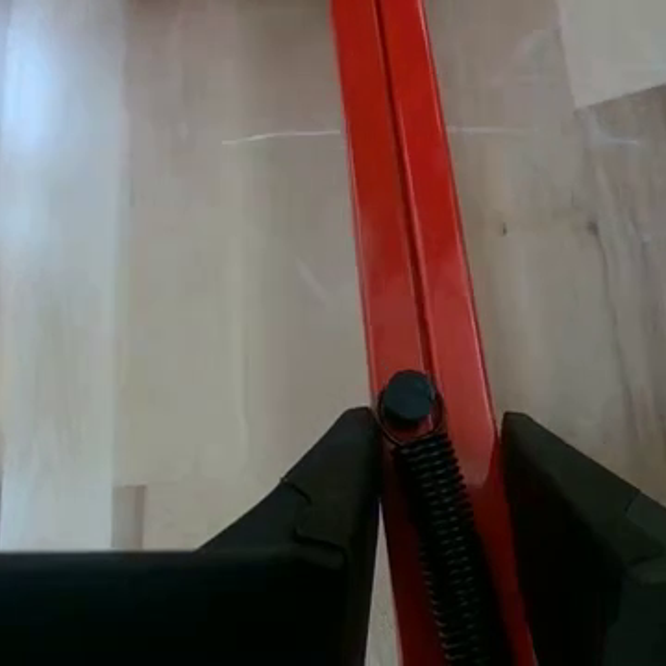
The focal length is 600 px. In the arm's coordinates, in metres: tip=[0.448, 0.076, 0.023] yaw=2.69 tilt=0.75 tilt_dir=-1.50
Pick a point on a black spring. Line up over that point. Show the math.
Black spring: at (441, 539)
Going straight down, the gripper lands at: (445, 443)
Error right in the picture ≈ 0.006 m
Error up in the picture ≈ -0.016 m
Picture right, in the arm's axes = (cos(yaw), sin(yaw)) = (cos(2.69), sin(2.69)) = (-0.900, 0.436)
Picture up, in the arm's axes = (-sin(yaw), cos(yaw)) = (-0.436, -0.900)
Move = error right · picture right + error up · picture up = 0.006 · (-0.900, 0.436) + (-0.016) · (-0.436, -0.900) = (0.002, 0.017) m
Target = tip + move = (0.448, 0.076) + (0.002, 0.017) = (0.450, 0.093) m
Distance to move = √(0.002² + 0.017²) = 0.017 m
Lined up to begin with (within 0.02 m)? 0.017 < 0.02, so yes
